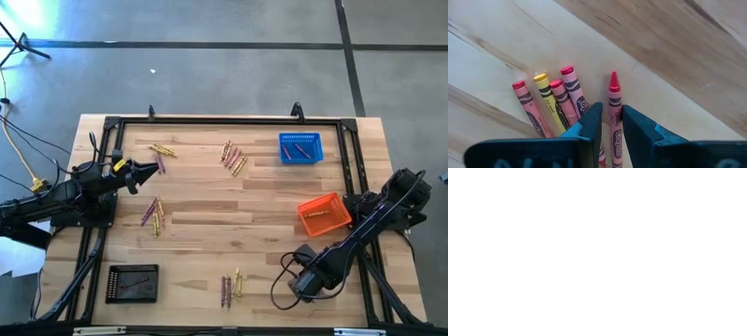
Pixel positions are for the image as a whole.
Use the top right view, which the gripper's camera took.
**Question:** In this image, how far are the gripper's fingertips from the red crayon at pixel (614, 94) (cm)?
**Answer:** 1.5 cm

